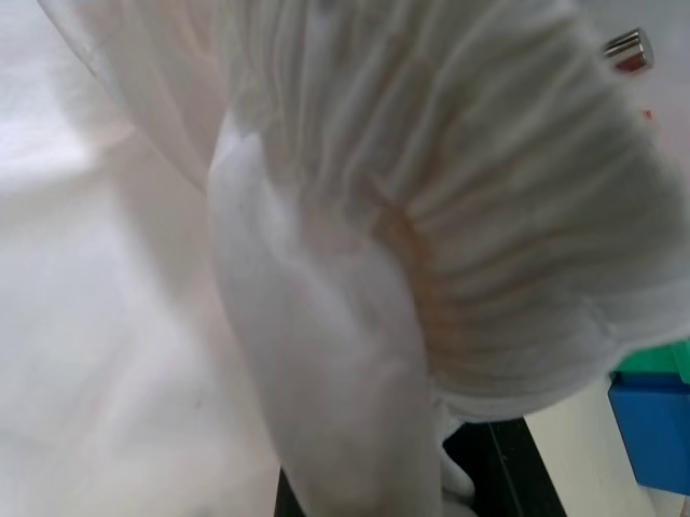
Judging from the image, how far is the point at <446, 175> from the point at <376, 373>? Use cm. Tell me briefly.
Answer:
As the crow flies, the point at <446, 175> to the point at <376, 373> is 3.1 centimetres.
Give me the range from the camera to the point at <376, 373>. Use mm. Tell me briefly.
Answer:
Along the camera's viewing axis, the point at <376, 373> is 64 millimetres out.
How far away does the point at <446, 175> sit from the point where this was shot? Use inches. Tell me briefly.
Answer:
The z-distance from the camera to the point at <446, 175> is 2.5 inches.
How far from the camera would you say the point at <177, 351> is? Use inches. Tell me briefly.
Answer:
Seen from the camera, the point at <177, 351> lies at a depth of 5.8 inches.
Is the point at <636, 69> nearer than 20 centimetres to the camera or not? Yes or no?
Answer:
no
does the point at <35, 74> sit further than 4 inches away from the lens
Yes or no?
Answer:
yes
